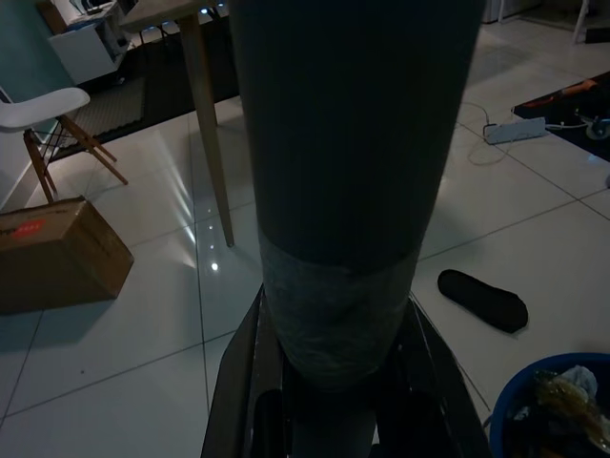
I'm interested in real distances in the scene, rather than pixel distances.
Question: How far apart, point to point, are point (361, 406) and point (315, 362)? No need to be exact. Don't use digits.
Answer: two centimetres

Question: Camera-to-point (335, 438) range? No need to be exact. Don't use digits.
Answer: eight centimetres

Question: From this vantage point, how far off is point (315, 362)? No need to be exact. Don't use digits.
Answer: six centimetres

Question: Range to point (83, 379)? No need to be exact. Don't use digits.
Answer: one hundred three centimetres

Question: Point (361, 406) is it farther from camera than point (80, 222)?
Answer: no

